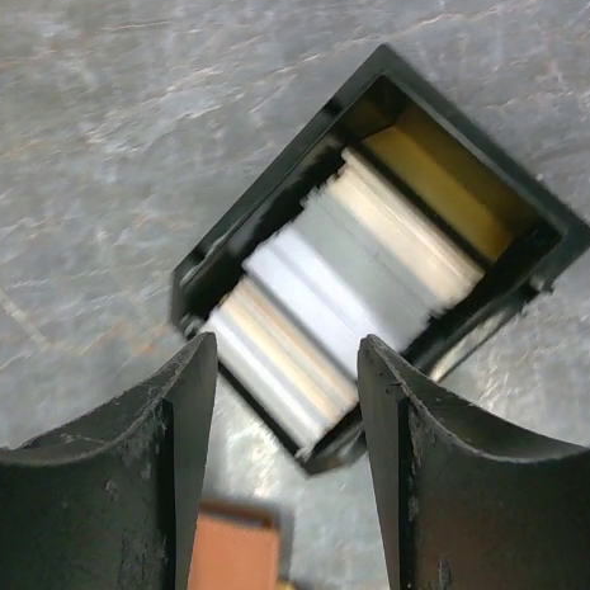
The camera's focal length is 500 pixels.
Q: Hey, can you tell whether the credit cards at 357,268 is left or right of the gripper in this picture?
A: right
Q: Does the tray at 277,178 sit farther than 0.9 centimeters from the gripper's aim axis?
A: Yep.
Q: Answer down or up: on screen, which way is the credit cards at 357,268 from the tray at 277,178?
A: down
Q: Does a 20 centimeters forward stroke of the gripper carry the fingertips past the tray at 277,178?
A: Yep.
